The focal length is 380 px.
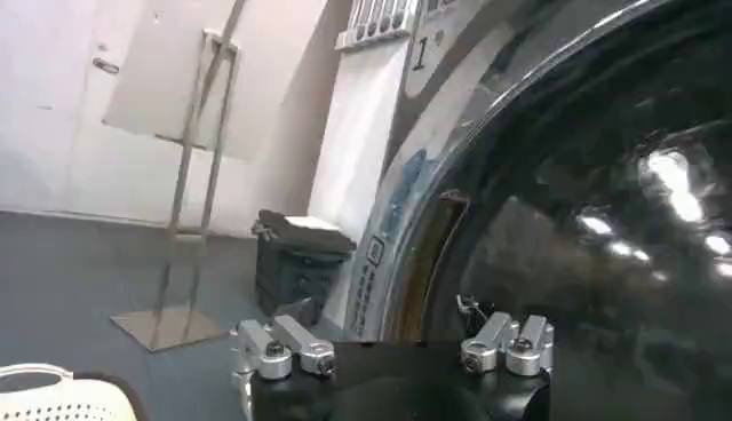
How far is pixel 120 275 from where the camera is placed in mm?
1680

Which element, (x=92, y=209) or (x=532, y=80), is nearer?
(x=532, y=80)

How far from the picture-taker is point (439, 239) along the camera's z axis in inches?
12.52

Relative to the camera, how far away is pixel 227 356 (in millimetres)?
1193

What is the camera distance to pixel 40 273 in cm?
149.9

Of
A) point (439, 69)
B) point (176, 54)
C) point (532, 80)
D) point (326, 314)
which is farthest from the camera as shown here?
point (326, 314)

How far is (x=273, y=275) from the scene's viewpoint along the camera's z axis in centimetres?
144.5

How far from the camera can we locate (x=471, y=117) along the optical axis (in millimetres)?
284

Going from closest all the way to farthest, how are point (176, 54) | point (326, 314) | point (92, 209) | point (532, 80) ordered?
point (532, 80) < point (176, 54) < point (326, 314) < point (92, 209)

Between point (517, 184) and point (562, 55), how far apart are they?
9.6cm

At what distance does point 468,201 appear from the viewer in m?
0.305

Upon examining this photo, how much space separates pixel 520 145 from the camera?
10.95 inches

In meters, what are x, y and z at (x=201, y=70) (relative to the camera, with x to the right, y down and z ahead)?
(-0.548, -0.479, 1.222)

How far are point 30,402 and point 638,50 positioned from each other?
2.840 feet

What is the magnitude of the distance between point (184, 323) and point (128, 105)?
2.437 ft

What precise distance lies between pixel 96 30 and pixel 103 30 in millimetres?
37

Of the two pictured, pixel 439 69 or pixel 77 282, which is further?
pixel 77 282

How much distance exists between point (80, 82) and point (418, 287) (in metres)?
2.976

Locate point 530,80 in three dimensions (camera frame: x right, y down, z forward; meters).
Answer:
(0.106, -0.091, 0.251)

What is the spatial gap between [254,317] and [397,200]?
1346 mm

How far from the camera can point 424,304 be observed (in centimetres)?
33.1

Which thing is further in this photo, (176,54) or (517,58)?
(176,54)

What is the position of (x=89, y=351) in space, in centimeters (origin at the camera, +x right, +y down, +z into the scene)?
(-79.4, 37.7, 105.9)
